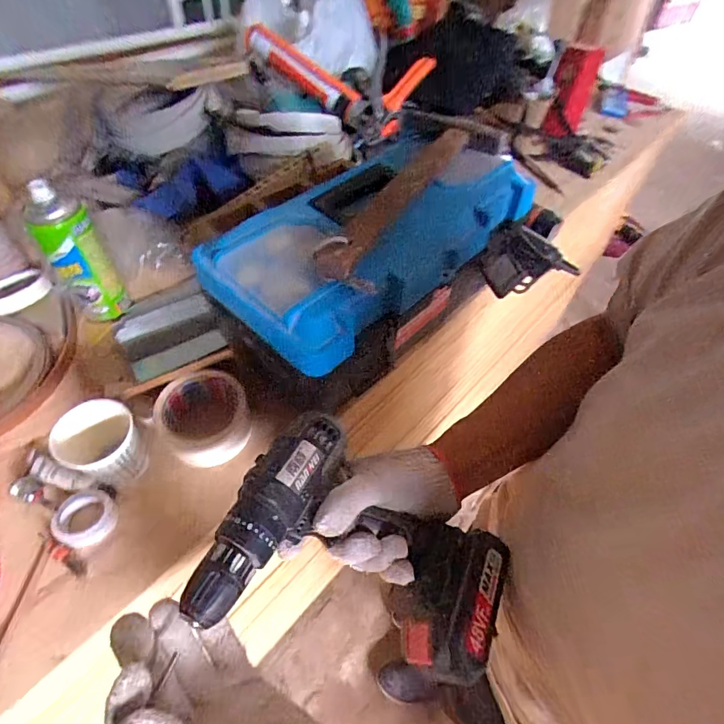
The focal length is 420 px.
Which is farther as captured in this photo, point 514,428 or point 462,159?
point 462,159

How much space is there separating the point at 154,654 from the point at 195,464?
22.2 centimetres

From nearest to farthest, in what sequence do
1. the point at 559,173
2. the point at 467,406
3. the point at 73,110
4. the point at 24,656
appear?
the point at 24,656
the point at 73,110
the point at 559,173
the point at 467,406

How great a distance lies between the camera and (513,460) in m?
0.408

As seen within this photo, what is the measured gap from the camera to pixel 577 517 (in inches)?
11.95

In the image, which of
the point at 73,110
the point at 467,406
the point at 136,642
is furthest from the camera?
the point at 467,406

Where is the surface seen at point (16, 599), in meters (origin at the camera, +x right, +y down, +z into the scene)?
(-0.331, 0.227, 0.403)

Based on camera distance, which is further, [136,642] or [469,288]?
[469,288]

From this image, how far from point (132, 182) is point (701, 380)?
941mm

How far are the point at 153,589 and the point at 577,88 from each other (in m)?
1.265

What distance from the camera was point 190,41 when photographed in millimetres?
1048

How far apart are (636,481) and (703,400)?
0.063 m

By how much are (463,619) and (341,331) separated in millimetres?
262

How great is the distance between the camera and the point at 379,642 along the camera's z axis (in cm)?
123.2

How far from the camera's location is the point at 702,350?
9.06 inches

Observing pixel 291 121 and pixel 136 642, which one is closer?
pixel 136 642

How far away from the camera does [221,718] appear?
26.7cm

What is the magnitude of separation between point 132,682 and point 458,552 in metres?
0.251

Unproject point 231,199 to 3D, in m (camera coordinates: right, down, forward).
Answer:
(-0.212, -0.264, 0.686)

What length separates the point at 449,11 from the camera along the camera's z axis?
113.8cm

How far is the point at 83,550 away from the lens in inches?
16.61

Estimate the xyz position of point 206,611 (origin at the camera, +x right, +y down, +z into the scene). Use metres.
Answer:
(-0.102, 0.164, 0.277)

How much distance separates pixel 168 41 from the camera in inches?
42.40
